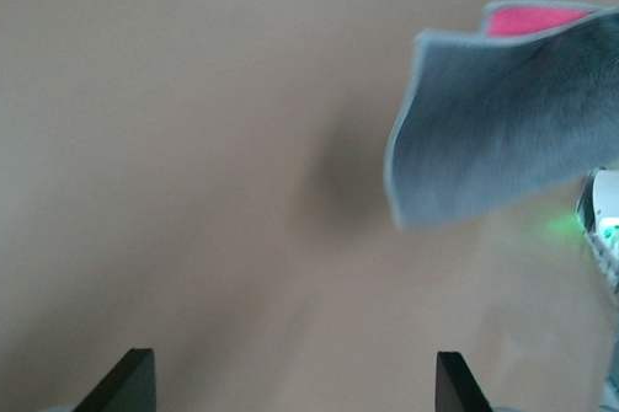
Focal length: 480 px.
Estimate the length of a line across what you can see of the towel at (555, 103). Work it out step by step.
Real size ≈ 12.6 cm
Endpoints: (517, 0), (582, 173)
Apparent size = √((582 − 517)² + (173 − 0)²) = 185 px
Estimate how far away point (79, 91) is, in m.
0.368
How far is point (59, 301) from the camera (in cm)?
34.0
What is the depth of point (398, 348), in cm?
54.9
